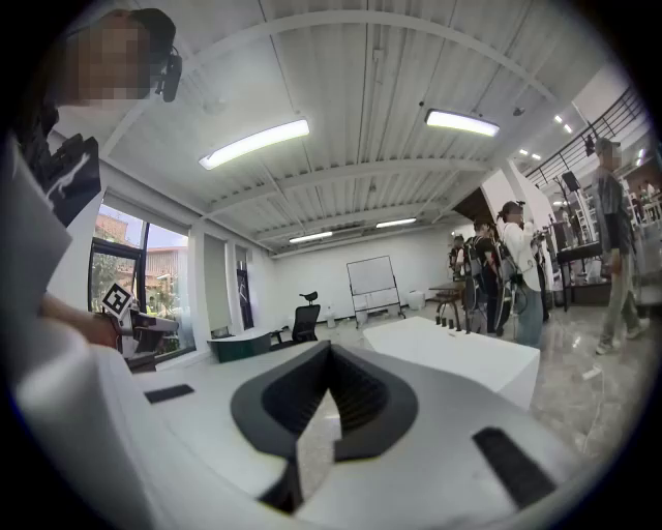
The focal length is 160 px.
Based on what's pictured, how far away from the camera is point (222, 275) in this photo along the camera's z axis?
2910 mm

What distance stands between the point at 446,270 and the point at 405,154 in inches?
168.21

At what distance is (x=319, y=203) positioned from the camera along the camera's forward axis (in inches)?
124.41

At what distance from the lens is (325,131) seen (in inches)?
60.42

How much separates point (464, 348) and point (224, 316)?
3.62 meters

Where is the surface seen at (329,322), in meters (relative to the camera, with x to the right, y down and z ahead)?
(-0.021, 1.706, 4.290)

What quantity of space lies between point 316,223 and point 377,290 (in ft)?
7.81

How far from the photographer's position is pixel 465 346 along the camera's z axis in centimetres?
78.9

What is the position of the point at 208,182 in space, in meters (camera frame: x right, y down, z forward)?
(-1.821, -1.199, 1.828)

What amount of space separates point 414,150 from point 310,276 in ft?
13.67

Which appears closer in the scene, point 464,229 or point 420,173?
point 420,173

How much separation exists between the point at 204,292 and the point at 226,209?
1.48 m

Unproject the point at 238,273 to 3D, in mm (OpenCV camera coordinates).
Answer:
(-2379, 285, 3700)

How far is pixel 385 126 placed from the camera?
1.52 meters

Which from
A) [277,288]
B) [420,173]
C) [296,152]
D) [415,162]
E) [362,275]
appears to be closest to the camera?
[296,152]

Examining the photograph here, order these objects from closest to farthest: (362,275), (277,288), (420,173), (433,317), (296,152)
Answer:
(296,152) → (420,173) → (433,317) → (362,275) → (277,288)

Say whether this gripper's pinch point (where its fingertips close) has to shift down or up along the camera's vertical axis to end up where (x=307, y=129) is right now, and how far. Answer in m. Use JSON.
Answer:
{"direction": "up", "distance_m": 1.285}

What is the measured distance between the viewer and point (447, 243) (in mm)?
4722

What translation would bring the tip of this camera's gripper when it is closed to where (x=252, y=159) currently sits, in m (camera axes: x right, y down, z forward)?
(-1.015, -1.415, 1.612)

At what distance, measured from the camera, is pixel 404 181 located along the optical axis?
278.7cm

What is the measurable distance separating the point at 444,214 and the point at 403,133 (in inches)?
149.17

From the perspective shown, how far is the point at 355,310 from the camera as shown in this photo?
4.17 m

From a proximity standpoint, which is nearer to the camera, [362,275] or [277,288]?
[362,275]

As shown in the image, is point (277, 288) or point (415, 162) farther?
point (277, 288)

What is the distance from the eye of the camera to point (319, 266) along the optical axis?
4926mm

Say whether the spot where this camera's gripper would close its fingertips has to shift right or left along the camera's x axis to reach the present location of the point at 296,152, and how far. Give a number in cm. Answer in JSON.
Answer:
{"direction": "left", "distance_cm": 43.8}

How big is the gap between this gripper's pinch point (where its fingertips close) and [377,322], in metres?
4.31
